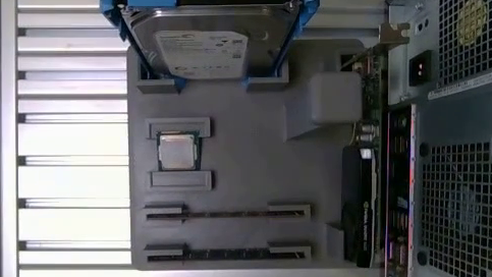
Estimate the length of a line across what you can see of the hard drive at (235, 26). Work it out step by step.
Real size: about 11.0 cm
Opposite edges: (116, 26), (303, 26)
Size in pixels = 303 - 116 = 187 px
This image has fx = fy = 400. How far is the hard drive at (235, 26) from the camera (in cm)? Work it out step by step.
Depth = focal length * real size / size in pixels = 400 * 11.0 / 187 = 23.5 cm
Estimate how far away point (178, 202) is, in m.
0.359
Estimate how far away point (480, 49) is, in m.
0.262
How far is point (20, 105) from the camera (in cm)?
36.8
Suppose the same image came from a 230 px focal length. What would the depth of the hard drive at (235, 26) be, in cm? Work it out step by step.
Depth = focal length * real size / size in pixels = 230 * 11.0 / 187 = 13.5 cm
